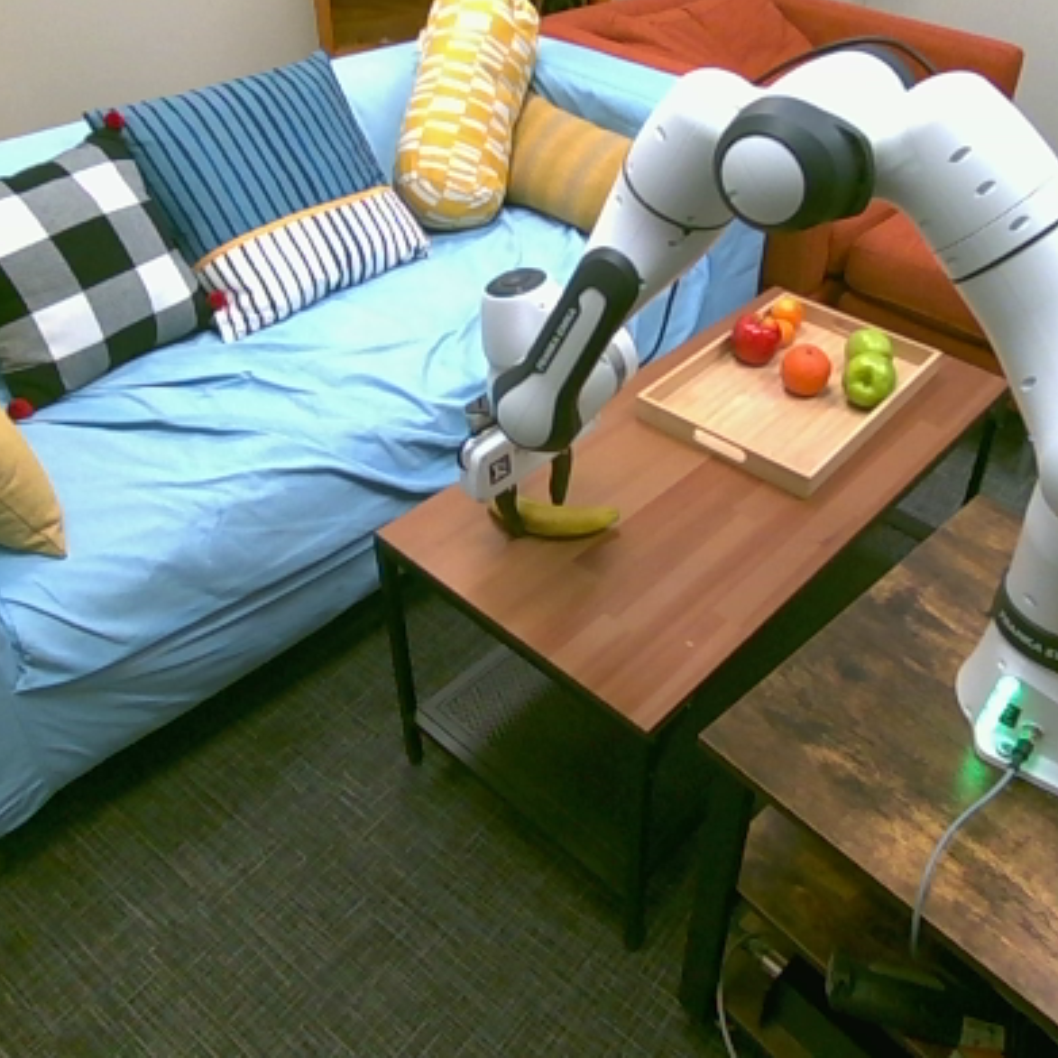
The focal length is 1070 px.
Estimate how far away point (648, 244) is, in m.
0.963
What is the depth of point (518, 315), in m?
1.136
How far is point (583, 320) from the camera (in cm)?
100.2
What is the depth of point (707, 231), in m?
0.966
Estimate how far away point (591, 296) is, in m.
0.988
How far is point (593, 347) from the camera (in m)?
1.010
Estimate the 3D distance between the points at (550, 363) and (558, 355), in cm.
1.4
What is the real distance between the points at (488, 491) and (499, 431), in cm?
7.0
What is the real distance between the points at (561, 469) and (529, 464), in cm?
7.4
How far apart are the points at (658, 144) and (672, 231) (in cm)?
7.9
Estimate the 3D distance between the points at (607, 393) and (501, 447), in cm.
17.2
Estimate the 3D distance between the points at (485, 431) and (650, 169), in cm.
40.5
